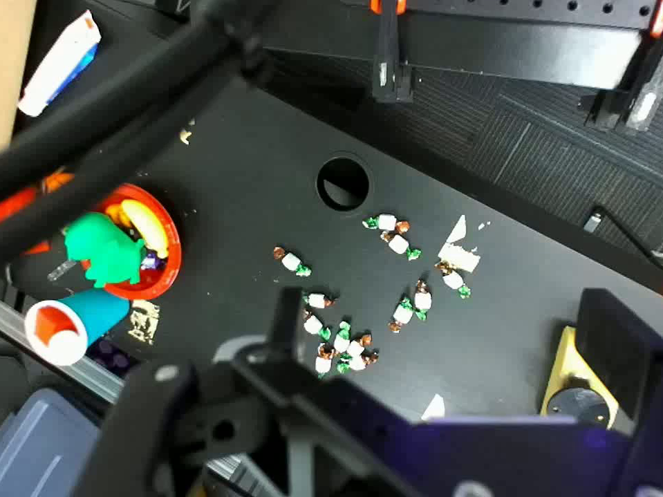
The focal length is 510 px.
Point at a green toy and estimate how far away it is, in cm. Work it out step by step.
Location: (99, 243)
Endpoints: (88, 278), (120, 229)
Apparent span = sqrt((120 - 88)**2 + (278 - 229)**2) = 59 px
Real span ~ 7.8 cm
Distance from the camera = focal length * real span / apparent span = 510 * 7.8 / 59 = 67.4 cm
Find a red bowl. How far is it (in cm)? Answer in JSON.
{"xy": [157, 280], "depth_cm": 74.0}
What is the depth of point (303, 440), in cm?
9.4
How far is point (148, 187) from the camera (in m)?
0.750
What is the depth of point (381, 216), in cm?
67.4
